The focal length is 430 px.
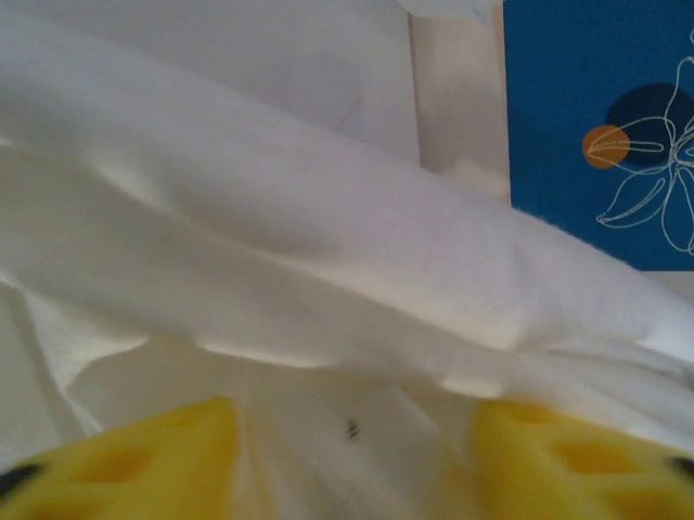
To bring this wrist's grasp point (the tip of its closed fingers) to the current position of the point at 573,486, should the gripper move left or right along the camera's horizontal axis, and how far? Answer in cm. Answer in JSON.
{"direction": "right", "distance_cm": 2.9}

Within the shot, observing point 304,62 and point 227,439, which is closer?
point 227,439

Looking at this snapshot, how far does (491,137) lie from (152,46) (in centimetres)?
55.9

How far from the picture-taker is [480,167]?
0.70 meters

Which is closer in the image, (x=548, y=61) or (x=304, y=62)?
(x=304, y=62)

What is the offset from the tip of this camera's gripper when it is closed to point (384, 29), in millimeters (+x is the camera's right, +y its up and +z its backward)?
(46, 330, -450)

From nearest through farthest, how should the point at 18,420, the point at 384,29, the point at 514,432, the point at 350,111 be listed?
the point at 514,432, the point at 18,420, the point at 350,111, the point at 384,29

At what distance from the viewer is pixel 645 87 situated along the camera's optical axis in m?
0.58

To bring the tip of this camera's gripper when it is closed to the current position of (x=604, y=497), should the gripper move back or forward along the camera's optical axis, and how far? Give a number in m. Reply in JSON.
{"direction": "back", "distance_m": 0.036}

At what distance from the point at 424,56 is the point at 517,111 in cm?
17.3

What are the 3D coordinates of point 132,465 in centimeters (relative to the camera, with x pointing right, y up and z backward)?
(-3.7, -3.6, -7.3)

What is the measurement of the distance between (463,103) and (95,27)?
58.2 cm

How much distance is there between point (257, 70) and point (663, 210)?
59.4cm

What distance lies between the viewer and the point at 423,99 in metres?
0.71

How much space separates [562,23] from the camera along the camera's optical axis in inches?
23.61

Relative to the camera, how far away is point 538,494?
6.3cm

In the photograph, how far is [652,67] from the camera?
0.57 m

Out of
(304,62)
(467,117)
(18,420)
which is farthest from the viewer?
(467,117)

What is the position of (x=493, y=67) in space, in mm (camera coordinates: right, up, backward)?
(225, 295, -652)

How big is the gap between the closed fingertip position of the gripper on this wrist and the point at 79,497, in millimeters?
52

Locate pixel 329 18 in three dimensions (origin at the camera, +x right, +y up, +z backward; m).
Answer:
(-0.018, 0.239, -0.421)

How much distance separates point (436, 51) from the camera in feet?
2.23

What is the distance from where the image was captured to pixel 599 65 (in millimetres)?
594

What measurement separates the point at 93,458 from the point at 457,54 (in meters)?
0.73

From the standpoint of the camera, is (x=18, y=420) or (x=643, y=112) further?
(x=643, y=112)

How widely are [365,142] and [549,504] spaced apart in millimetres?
465

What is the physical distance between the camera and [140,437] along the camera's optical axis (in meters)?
0.07
